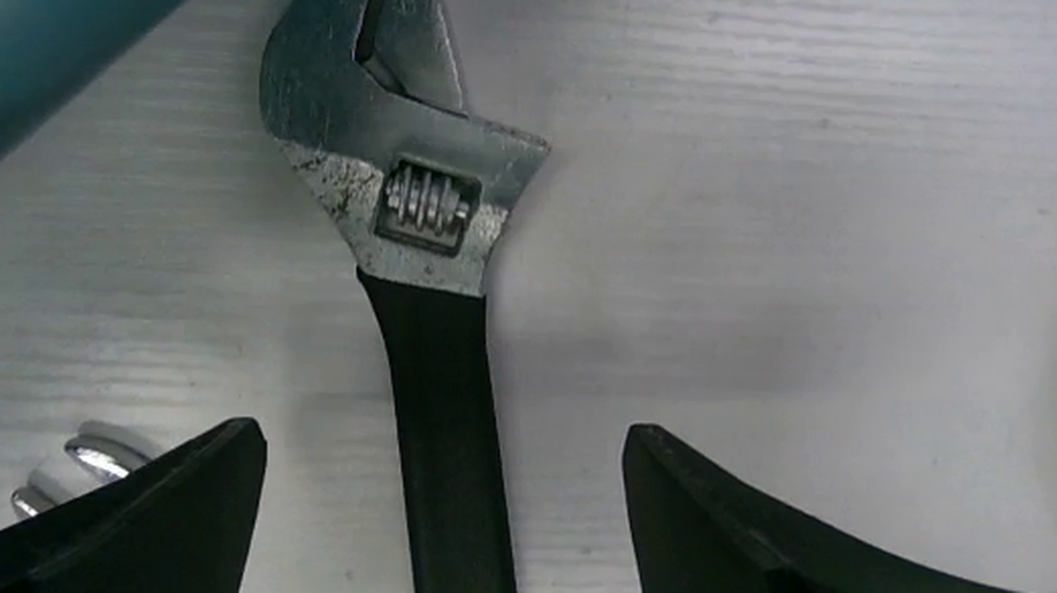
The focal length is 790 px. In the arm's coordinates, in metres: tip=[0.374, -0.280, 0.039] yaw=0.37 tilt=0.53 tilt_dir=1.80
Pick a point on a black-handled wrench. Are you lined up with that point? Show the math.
Black-handled wrench: at (418, 179)
Going straight down, the gripper lands at: (439, 421)
Gap right in the picture ≈ -0.003 m
Gap up in the picture ≈ 0.047 m
Picture right, in the arm's axes = (cos(yaw), sin(yaw)) = (cos(0.37), sin(0.37)) = (0.932, 0.362)
Picture up, in the arm's axes = (-sin(yaw), cos(yaw)) = (-0.362, 0.932)
Move = gap right * picture right + gap up * picture up = -0.003 * (0.932, 0.362) + 0.047 * (-0.362, 0.932) = (-0.020, 0.043) m
New position = tip + move = (0.374, -0.280) + (-0.020, 0.043) = (0.354, -0.237) m
Length of the move = sqrt((-0.020)^2 + 0.043^2) = 0.047 m
Lined up (within 0.02 m)? 0.047 >= 0.02, so no
